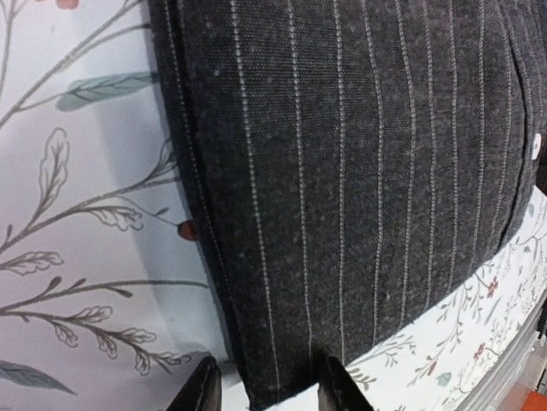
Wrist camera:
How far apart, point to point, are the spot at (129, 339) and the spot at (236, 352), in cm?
The distance is about 3.2 centimeters.
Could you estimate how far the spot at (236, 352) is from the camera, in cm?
Somewhere near 9.6 centimeters.
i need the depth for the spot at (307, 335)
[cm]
Its depth is about 10.0 centimeters.
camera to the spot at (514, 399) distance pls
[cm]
About 44.3 centimeters.
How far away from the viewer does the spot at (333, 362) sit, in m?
Approximately 0.086 meters.
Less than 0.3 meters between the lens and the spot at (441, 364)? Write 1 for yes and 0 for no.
1
